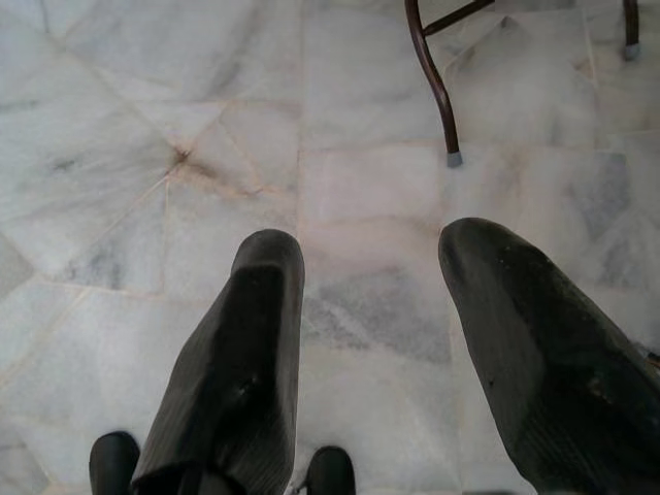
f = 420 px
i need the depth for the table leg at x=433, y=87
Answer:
Approximately 73.2 centimeters
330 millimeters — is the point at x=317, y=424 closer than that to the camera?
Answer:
No
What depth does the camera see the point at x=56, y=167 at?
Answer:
Approximately 77.8 centimeters
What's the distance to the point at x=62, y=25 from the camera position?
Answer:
Approximately 88.4 centimeters
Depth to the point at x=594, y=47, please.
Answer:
Approximately 89.2 centimeters
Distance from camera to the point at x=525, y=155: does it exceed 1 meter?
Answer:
No
